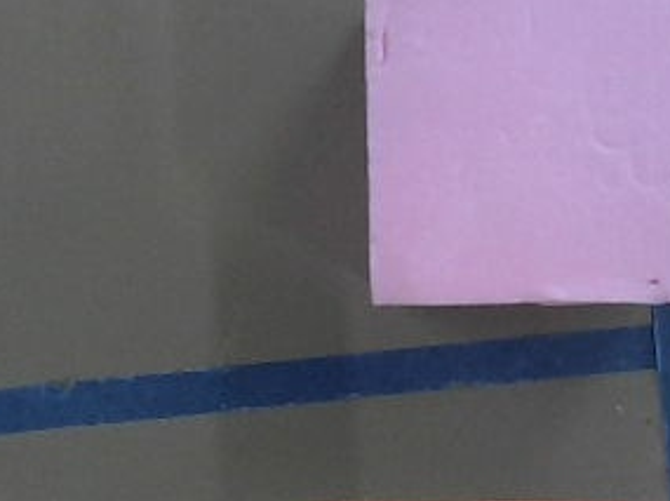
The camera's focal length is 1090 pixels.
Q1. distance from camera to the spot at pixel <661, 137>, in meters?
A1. Depth: 0.179 m.

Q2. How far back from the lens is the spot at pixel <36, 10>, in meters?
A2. Close to 0.240 m.

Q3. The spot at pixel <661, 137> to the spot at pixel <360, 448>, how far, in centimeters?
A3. Looks like 9.9 cm.

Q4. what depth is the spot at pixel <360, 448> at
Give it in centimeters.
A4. Its depth is about 23.9 cm.

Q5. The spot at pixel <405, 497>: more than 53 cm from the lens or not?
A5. no

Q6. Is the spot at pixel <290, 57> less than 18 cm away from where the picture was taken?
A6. no

